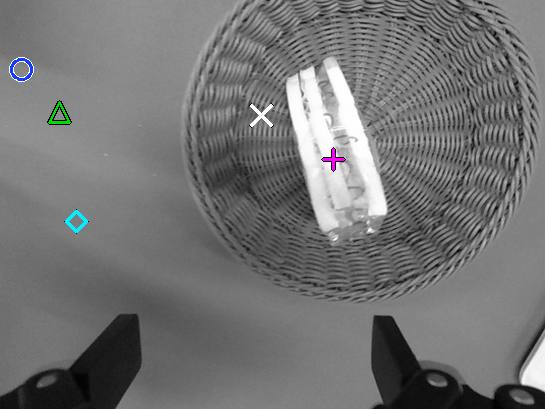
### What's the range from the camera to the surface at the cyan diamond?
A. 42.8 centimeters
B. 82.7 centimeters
A. 42.8 centimeters

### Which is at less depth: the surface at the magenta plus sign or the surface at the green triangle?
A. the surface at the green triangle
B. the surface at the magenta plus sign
B. the surface at the magenta plus sign

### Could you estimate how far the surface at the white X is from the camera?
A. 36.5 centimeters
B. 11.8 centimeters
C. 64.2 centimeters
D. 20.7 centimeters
A. 36.5 centimeters

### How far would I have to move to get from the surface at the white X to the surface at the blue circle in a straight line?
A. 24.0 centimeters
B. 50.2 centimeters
A. 24.0 centimeters

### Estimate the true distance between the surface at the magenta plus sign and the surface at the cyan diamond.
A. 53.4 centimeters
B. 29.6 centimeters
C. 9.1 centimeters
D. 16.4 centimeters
B. 29.6 centimeters

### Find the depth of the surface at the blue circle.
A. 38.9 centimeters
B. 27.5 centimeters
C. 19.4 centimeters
A. 38.9 centimeters

